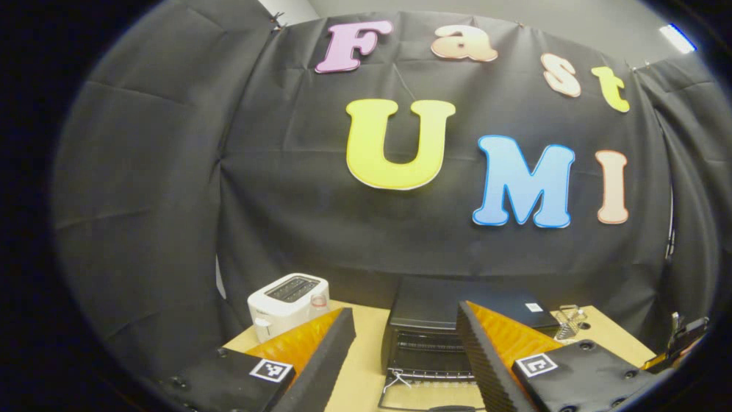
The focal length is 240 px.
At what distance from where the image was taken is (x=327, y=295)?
1.998 ft

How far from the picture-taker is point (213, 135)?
2.405ft

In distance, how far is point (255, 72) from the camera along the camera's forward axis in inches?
32.33

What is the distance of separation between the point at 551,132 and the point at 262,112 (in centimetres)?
108.4

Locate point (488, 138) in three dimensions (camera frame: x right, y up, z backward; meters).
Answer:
(0.379, 0.243, -0.638)

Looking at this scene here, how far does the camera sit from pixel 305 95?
778 millimetres

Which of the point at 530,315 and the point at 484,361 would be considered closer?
the point at 484,361

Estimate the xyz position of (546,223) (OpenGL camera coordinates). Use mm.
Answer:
(589, -68, -606)

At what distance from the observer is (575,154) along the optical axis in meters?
0.559

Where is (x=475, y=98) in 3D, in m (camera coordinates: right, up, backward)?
(0.349, 0.406, -0.641)

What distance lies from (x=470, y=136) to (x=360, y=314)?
73.7 centimetres

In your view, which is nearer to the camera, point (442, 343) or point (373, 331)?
point (442, 343)

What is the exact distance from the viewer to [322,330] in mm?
116

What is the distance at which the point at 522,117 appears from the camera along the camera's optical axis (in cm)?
60.4

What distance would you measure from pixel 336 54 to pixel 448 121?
0.559 m

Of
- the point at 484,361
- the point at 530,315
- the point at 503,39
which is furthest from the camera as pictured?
the point at 503,39

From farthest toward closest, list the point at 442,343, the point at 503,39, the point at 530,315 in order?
the point at 503,39 → the point at 442,343 → the point at 530,315

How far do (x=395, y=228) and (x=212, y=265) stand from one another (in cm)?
72.3

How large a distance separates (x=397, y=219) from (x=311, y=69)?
744mm

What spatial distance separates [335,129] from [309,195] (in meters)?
0.262

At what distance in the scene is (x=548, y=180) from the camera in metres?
0.596

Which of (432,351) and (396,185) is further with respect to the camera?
(396,185)

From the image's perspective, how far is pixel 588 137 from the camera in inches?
20.97
